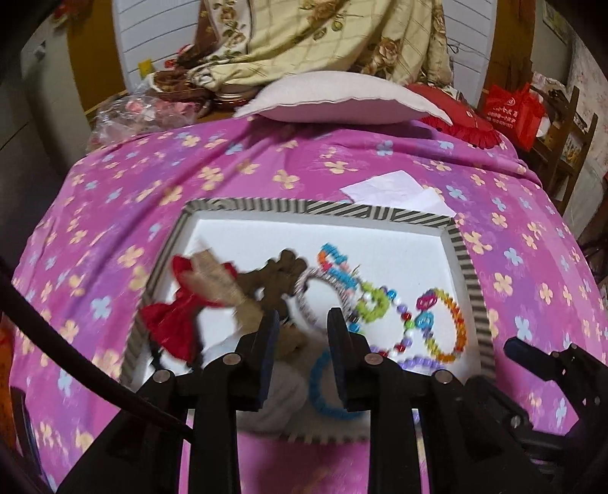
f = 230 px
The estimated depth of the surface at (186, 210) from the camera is 253 millimeters.
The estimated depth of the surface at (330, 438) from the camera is 146 millimeters.
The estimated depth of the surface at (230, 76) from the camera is 526 millimeters.
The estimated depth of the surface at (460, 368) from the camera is 173 millimeters.
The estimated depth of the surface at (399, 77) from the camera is 636 millimeters.
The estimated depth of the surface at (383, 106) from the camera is 351 millimeters.
